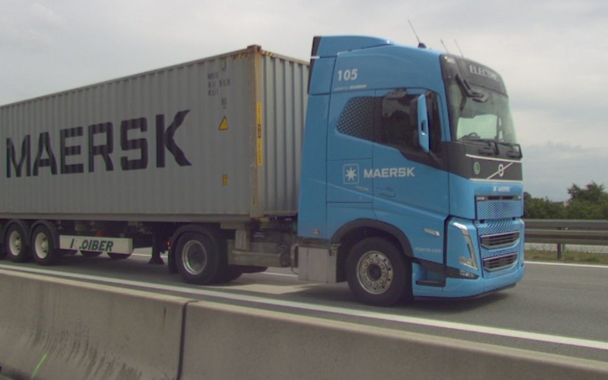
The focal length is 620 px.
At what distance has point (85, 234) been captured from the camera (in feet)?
46.6

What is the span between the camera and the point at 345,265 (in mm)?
9189

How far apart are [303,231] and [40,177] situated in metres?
7.99

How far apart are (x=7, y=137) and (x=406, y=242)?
10.8 m

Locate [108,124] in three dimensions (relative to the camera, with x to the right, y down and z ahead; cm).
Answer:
(-407, -132, 1267)

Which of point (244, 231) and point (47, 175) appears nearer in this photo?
point (244, 231)

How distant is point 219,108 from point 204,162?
114 centimetres

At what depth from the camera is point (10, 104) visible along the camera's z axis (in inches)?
600

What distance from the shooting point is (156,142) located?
11.7 m

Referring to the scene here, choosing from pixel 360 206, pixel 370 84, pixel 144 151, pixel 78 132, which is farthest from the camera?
pixel 78 132

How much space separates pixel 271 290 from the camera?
390 inches

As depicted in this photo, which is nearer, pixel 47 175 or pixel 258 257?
pixel 258 257

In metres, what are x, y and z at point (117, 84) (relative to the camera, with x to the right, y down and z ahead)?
(-3.82, -2.09, 12.49)

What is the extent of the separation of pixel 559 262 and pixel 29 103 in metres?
13.1

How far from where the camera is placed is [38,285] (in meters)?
11.2

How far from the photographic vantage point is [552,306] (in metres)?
8.73

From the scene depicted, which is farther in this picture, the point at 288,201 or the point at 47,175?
the point at 47,175

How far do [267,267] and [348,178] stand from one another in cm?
198

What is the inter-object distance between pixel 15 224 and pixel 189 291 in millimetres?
7428

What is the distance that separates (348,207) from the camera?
9181 millimetres

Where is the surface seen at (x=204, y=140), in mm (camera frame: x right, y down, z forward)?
(-1927, -921, 11790)

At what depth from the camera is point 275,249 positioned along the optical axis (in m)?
9.87

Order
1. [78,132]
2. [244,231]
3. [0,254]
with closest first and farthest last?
1. [244,231]
2. [78,132]
3. [0,254]
